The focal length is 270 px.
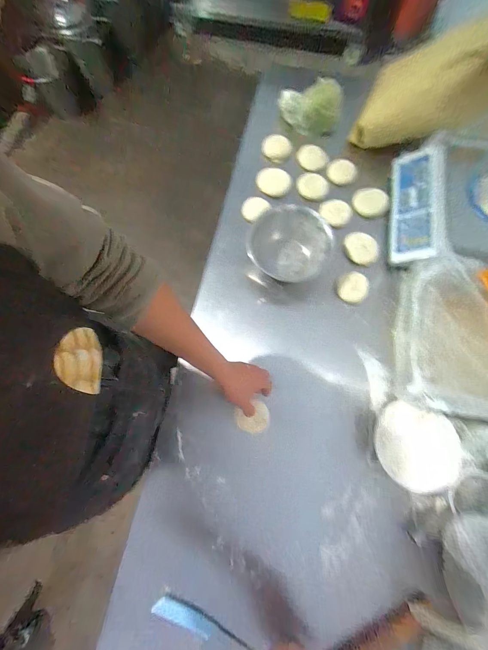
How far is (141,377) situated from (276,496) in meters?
0.426

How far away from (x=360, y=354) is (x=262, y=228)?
0.414 m

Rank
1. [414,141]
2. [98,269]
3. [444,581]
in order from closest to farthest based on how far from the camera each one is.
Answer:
1. [98,269]
2. [444,581]
3. [414,141]

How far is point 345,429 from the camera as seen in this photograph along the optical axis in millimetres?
636

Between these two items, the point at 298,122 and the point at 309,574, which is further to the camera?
the point at 298,122

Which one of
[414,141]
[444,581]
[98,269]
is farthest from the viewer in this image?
[414,141]

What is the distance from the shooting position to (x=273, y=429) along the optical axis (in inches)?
26.77

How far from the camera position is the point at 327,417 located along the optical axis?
65.4 centimetres

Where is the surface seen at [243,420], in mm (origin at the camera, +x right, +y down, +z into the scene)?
(0, 217, 611)

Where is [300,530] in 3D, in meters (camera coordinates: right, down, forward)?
(0.121, 0.442, 0.580)

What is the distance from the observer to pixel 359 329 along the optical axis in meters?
0.690

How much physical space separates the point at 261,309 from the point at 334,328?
0.194m

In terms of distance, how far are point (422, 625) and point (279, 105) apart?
129.4cm

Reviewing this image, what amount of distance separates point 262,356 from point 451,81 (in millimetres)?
823

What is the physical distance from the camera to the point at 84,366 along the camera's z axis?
31.5cm

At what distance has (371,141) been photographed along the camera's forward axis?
816 mm

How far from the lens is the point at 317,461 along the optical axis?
2.095 ft

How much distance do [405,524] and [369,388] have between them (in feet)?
0.924

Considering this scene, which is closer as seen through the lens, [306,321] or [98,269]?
[98,269]

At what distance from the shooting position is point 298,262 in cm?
72.1

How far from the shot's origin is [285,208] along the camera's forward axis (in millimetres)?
687

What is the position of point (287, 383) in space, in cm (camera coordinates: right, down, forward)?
(11.0, 14.9, 68.4)
